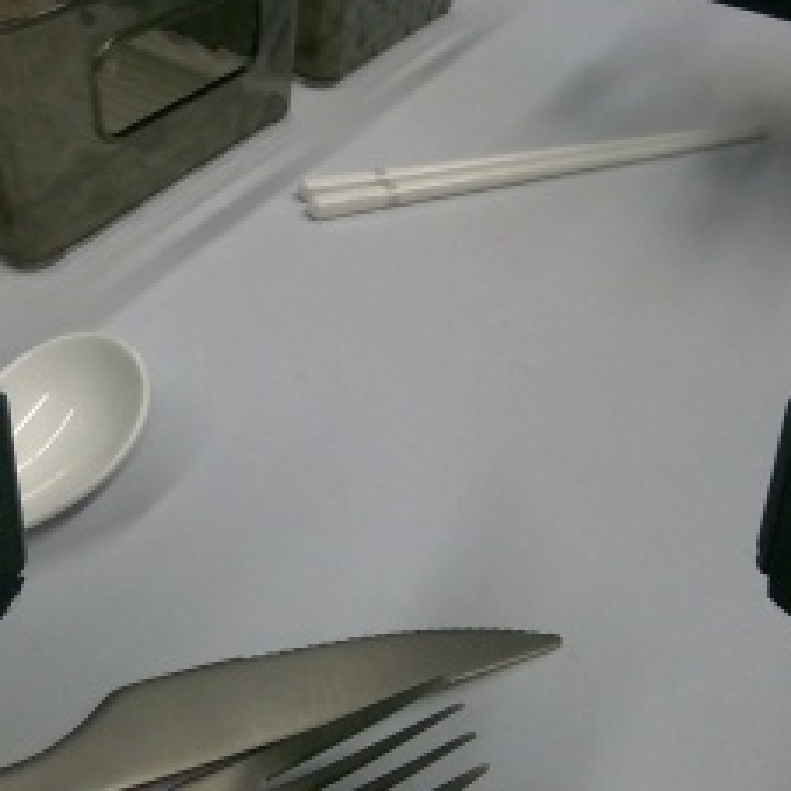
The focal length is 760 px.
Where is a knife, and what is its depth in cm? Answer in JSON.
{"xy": [183, 719], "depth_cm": 15.0}
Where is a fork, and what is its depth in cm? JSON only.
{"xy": [288, 754], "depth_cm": 14.8}
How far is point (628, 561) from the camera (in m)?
0.19
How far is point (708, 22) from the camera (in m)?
0.47
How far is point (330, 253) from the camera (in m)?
0.27
